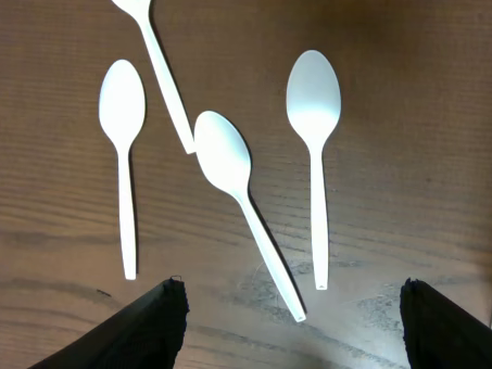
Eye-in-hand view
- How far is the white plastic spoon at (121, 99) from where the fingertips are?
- 0.228 m.
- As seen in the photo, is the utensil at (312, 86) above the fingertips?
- Yes.
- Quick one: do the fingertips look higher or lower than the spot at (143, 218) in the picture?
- Lower.
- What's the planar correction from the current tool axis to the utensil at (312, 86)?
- Right: 0.016 m; up: 0.020 m.
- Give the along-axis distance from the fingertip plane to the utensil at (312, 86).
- 0.175 m.
